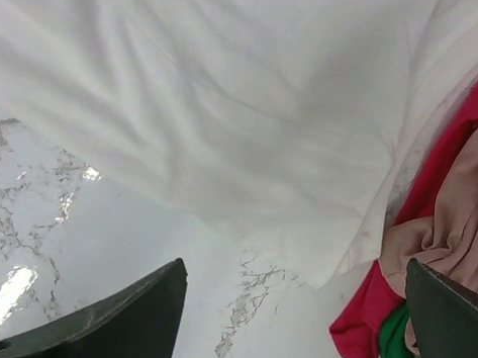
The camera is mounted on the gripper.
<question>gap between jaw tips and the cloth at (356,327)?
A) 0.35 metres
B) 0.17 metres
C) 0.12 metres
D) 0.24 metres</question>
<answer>B</answer>
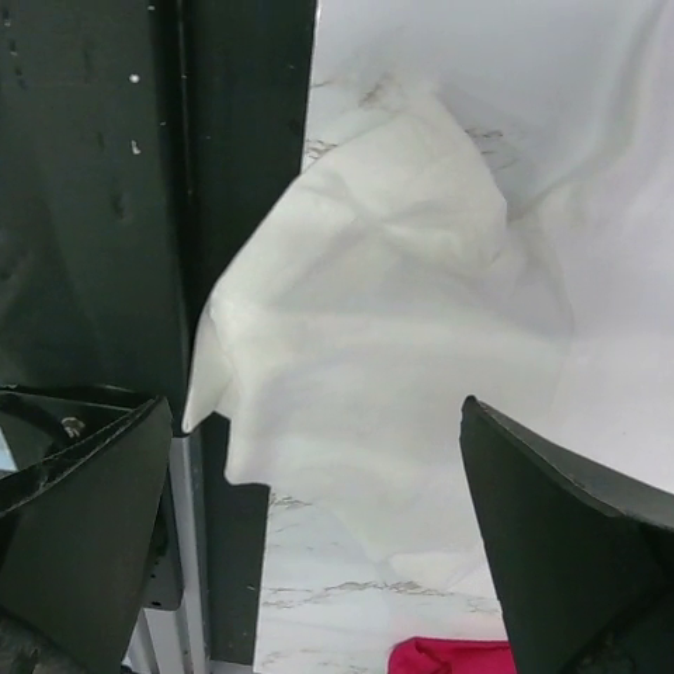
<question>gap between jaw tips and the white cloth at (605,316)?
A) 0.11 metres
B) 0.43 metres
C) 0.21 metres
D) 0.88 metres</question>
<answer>A</answer>
